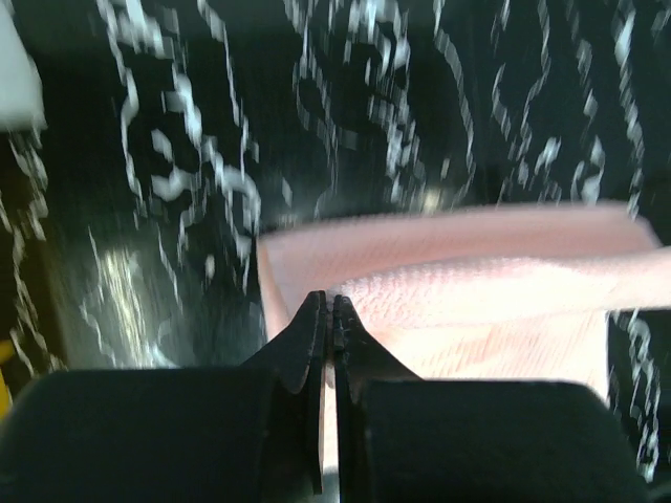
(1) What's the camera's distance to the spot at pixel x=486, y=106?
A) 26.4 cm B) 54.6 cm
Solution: A) 26.4 cm
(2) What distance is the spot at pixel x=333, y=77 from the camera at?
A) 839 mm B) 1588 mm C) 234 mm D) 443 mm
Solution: C) 234 mm
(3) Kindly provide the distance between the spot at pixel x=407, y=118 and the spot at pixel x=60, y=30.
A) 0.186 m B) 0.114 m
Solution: A) 0.186 m
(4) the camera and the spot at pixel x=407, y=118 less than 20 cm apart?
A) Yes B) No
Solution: B) No
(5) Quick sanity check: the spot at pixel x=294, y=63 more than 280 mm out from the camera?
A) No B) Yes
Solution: A) No
